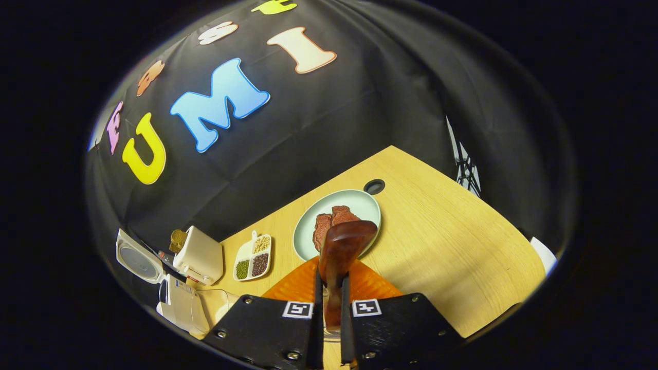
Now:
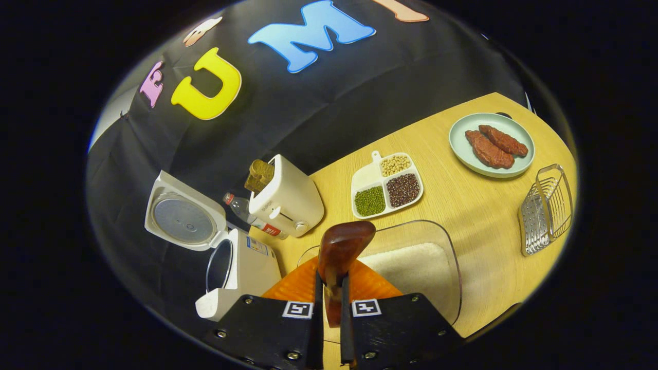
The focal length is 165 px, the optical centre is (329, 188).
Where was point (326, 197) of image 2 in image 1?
[226, 259]
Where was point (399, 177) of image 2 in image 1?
[260, 255]
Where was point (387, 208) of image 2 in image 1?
[249, 276]
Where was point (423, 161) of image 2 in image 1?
[281, 241]
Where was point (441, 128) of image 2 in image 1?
[308, 206]
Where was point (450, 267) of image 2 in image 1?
hidden
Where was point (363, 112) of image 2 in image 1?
[254, 188]
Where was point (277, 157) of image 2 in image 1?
[191, 228]
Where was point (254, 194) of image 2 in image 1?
[176, 254]
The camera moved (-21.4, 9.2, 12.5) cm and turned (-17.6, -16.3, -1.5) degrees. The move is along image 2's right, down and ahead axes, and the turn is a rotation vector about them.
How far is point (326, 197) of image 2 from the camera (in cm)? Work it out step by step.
In image 1: (226, 259)
Lens distortion: too large to triangulate
Depth ~ 46.5 cm
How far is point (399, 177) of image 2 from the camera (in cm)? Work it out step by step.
In image 1: (260, 255)
Lens distortion: too large to triangulate
Depth ~ 32.7 cm
